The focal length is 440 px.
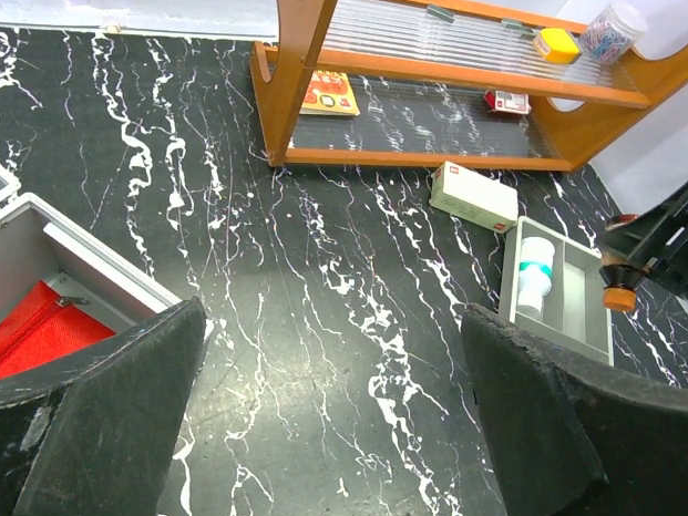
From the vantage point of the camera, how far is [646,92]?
571 mm

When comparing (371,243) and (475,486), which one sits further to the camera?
(371,243)

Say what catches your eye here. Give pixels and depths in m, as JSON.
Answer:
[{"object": "red pouch", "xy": [39, 333], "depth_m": 0.336}, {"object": "teal-capped white bottle", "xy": [534, 272], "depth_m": 0.525}]

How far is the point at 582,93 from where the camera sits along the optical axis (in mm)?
518

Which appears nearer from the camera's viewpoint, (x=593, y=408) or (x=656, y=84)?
(x=593, y=408)

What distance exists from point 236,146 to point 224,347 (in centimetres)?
24.1

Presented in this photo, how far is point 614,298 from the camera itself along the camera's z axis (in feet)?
1.419

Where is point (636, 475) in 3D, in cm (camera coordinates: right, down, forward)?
(4.3, 3.2, 6.3)

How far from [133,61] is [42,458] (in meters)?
0.565

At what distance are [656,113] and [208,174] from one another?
68.8 cm

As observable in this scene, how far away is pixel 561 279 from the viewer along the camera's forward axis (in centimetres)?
57.5

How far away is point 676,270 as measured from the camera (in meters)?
0.389

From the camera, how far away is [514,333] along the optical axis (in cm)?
11.2

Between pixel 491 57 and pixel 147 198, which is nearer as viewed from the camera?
pixel 147 198

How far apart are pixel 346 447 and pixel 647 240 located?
338 millimetres

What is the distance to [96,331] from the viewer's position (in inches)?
13.94

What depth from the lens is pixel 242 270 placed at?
442 mm

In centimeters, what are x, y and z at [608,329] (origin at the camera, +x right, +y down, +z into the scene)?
(33.2, 9.0, 54.6)
